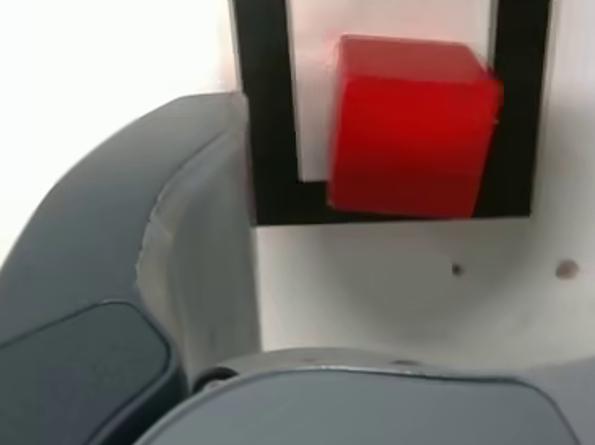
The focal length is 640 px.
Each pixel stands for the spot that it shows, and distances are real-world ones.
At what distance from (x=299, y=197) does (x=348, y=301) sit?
0.049 meters

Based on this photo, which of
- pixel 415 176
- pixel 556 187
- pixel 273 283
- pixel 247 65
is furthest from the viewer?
pixel 273 283

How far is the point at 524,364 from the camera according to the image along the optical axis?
0.869ft

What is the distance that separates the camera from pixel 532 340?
25.8 centimetres

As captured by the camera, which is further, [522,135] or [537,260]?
[537,260]

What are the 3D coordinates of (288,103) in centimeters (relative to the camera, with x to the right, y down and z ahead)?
(-0.3, -4.0, 21.0)

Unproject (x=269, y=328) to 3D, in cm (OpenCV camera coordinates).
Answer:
(-1.2, 4.2, 25.8)

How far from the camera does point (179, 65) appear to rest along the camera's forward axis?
204 millimetres

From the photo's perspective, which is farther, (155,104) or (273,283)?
(273,283)

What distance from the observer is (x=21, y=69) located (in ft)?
0.671

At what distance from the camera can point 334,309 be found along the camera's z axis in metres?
0.253

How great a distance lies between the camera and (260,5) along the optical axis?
193mm

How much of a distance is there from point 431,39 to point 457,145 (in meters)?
0.043

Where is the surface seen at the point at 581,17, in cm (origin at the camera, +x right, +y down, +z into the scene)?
(8.6, -6.2, 19.4)

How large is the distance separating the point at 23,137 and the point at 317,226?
111mm

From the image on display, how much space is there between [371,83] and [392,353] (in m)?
0.131

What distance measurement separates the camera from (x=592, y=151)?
0.217m

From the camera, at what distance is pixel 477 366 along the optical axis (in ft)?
0.872

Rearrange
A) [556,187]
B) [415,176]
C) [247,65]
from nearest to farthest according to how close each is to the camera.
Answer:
[415,176] → [247,65] → [556,187]

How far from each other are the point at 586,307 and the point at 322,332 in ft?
0.323

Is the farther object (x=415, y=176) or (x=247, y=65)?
(x=247, y=65)

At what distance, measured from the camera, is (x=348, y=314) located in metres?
0.254
